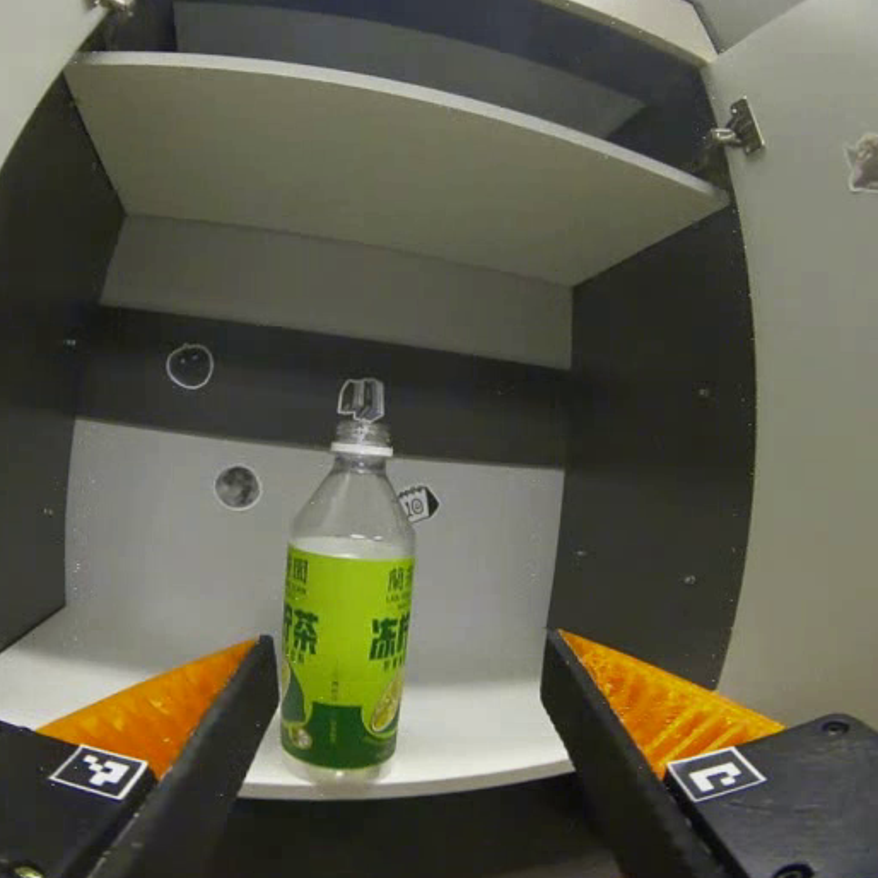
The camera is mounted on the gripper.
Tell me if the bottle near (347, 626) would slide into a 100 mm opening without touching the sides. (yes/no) yes
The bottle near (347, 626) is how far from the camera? 8 in
